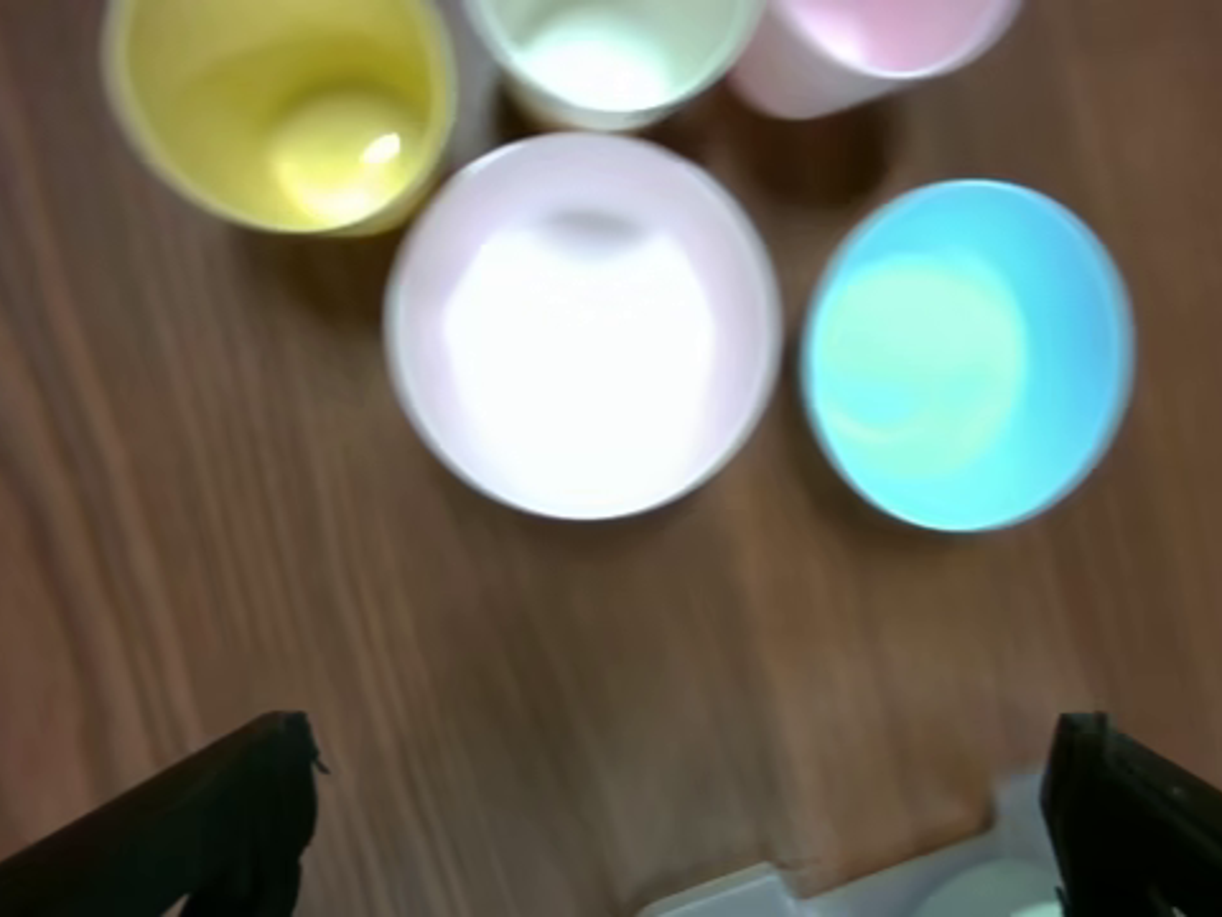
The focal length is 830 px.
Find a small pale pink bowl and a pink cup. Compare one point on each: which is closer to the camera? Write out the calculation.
Small pale pink bowl: pixel (586, 301), depth ≈ 30.1 cm
Pink cup: pixel (856, 59), depth ≈ 23.0 cm
Comparison: 23.0 < 30.1
Closer to the camera: pink cup
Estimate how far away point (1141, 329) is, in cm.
35.0
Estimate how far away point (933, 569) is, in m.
0.344
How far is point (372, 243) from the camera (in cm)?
28.7
